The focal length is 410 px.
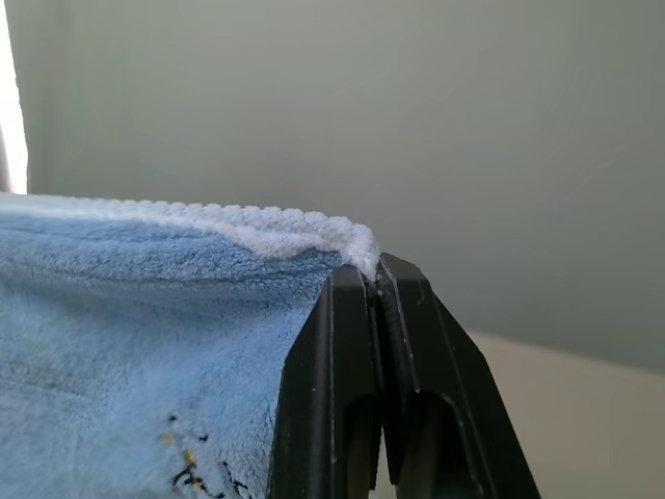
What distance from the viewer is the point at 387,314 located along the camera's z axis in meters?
0.08

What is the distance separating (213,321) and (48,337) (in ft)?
0.21

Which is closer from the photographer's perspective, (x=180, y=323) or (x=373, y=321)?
(x=373, y=321)

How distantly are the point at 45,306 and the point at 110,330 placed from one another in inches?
0.98

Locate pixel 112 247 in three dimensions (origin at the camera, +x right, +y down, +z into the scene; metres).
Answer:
(-0.058, 0.000, 0.110)

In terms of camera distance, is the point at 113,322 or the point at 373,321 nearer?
the point at 373,321

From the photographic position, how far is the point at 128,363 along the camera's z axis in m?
0.12

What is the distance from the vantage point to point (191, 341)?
118mm

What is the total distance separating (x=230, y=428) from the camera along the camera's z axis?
4.02 inches

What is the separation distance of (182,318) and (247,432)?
37mm

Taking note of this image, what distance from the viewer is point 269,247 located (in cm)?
9.9

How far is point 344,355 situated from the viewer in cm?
6.5

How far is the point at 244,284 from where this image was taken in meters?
0.10

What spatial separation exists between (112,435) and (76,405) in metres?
0.02

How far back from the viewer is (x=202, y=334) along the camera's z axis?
11.6 centimetres

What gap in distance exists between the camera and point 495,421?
0.196 feet

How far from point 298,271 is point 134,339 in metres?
0.06

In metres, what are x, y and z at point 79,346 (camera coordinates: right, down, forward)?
(-0.079, 0.031, 0.130)

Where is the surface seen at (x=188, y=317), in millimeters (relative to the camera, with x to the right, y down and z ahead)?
(-39, 19, 115)

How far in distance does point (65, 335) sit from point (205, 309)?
0.06m
